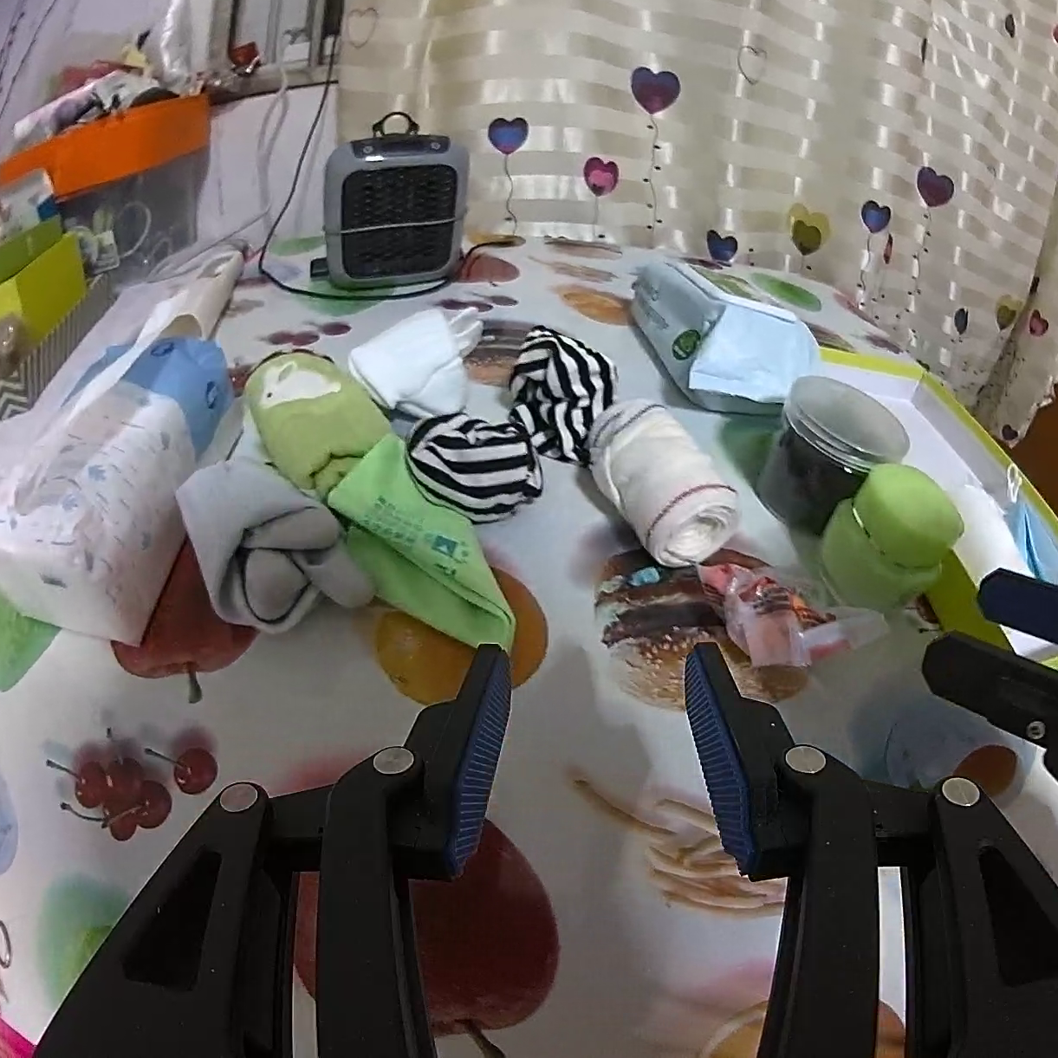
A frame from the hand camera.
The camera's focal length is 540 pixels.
Question: To tow the grey sock near (266, 548) further from the centre of the photo, which side of it should the rope be tied to, right or left?
Answer: left

Question: Which way would a fan aimed from the green plush at the green-lidded jar near (890, 538) push the air, right or left as seen by the camera?
Answer: right

Question: If the image were rotated 180 degrees, which side of the dark jar near (832, 453) would the green plush be on, right or left?
Answer: right

Question: Which half, bottom or top, does the grey sock near (266, 548) occupy after the frame is given a three-quarter turn anticlockwise?
Answer: top

Question: Starting from the centre of the picture, which direction leads away from the candy wrapper, left or right?
Answer: left

